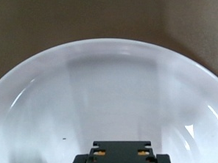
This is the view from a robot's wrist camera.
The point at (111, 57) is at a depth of 16.1 cm.
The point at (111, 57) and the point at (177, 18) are 4.4 cm apart.
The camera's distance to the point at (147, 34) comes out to 16.4 cm.
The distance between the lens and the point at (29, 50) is 17.8 cm.
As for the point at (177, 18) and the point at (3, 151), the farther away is the point at (3, 151).
